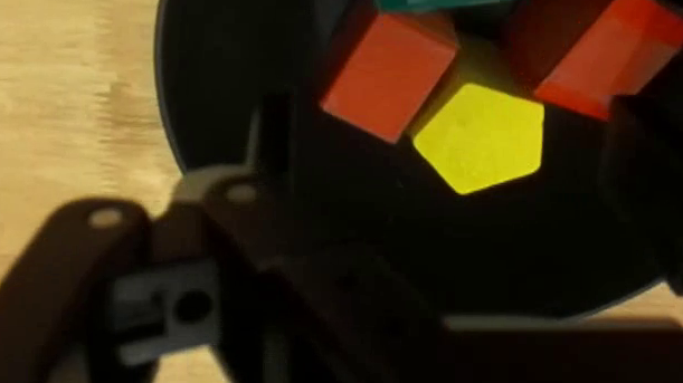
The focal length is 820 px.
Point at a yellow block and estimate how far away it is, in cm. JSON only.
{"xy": [477, 127], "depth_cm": 24.3}
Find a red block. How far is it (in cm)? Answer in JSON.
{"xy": [593, 36], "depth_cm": 22.9}
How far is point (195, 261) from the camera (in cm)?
11.3
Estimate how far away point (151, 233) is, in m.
0.12
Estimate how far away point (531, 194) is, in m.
0.28
